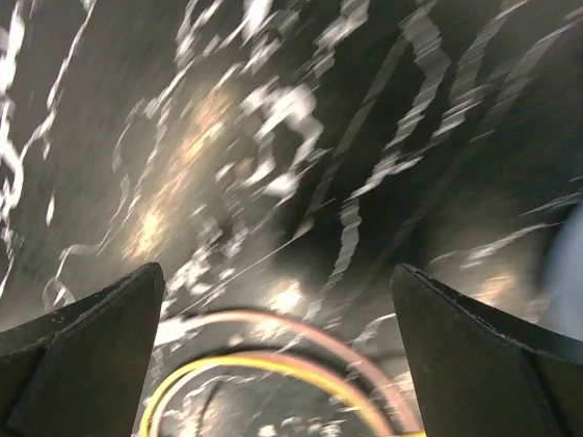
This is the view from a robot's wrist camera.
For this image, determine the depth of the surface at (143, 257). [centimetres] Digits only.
17.8
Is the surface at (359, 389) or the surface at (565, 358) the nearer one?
surface at (565, 358)
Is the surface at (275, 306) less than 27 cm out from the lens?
Yep.
